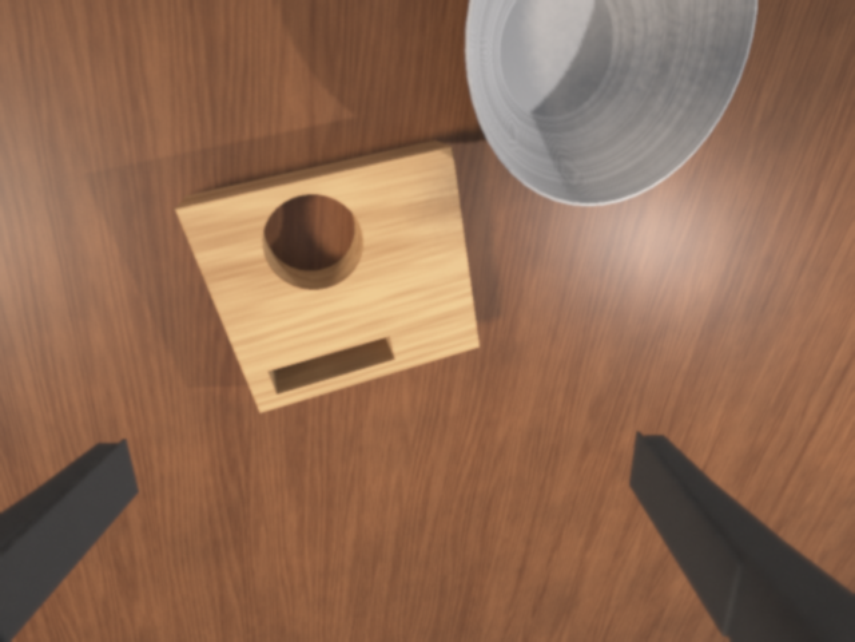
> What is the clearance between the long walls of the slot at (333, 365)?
1.4 cm
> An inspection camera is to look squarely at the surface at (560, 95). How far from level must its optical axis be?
90°
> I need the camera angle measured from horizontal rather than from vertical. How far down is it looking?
60°
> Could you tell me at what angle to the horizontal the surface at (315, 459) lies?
0°
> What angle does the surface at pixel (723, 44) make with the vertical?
27°
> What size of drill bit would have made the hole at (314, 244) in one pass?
4.2 cm
